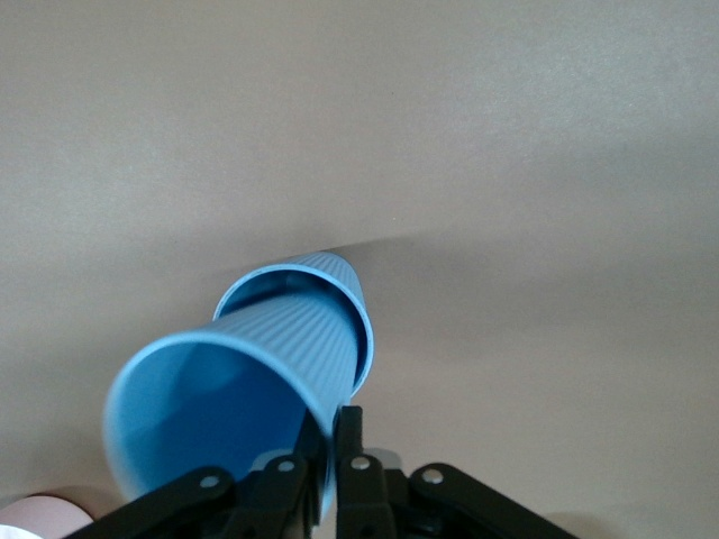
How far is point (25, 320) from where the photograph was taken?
1.150ft

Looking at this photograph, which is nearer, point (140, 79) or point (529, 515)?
point (529, 515)

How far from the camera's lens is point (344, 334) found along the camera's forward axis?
23.2 cm

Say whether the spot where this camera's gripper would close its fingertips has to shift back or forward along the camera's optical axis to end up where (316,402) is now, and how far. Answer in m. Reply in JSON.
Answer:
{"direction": "back", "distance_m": 0.026}

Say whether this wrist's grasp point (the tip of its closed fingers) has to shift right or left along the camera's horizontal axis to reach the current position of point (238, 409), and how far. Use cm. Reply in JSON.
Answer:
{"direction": "left", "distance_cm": 5.0}

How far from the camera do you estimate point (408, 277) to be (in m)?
0.318

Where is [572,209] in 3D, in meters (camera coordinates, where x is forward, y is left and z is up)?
(0.298, -0.144, 0.043)

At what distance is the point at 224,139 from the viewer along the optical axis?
303 millimetres

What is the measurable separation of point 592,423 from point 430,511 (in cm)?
29.1

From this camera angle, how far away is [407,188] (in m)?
0.302

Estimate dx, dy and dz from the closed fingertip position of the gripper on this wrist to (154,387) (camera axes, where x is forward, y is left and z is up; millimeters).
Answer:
(9, 72, 13)

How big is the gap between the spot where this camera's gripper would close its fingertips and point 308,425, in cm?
2.4

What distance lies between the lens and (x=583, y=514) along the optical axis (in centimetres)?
35.7

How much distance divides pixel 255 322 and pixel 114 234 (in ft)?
0.713

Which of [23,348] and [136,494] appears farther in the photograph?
[23,348]

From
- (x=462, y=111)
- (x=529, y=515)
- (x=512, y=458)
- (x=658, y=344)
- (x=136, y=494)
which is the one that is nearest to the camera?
(x=529, y=515)

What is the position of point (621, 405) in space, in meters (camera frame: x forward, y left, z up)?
(0.330, -0.199, -0.103)

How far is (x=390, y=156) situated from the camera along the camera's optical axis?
298mm

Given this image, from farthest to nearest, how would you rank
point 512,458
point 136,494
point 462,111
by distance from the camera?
1. point 512,458
2. point 462,111
3. point 136,494

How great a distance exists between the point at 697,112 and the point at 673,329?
5.87 inches

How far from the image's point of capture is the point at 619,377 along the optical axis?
12.79 inches

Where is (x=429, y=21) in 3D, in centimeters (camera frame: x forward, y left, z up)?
(27.5, -4.3, 15.9)

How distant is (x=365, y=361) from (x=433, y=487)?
0.158 metres

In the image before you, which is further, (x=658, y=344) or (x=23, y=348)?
(x=23, y=348)

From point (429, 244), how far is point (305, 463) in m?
0.215

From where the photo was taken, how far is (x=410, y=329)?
32.8 cm

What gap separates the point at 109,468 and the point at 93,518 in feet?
0.195
